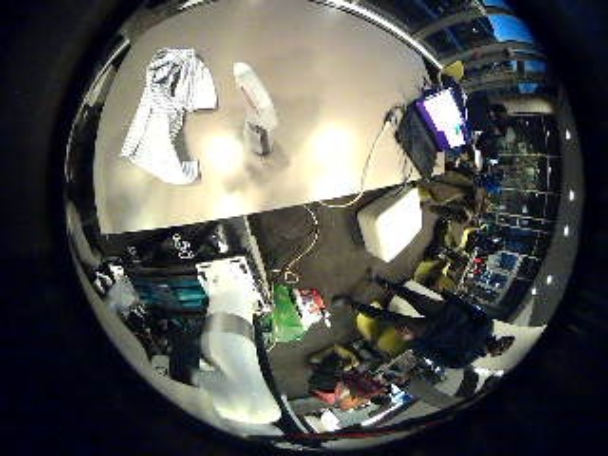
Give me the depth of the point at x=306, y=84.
Its depth is about 0.389m.

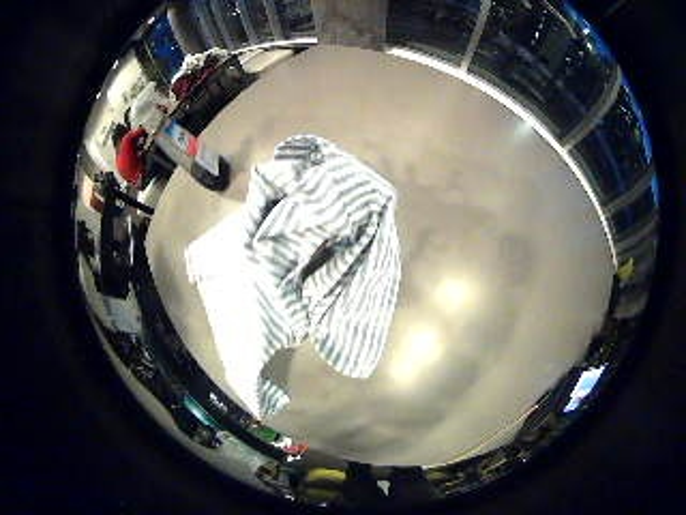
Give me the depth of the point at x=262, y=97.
Its depth is about 0.326m.

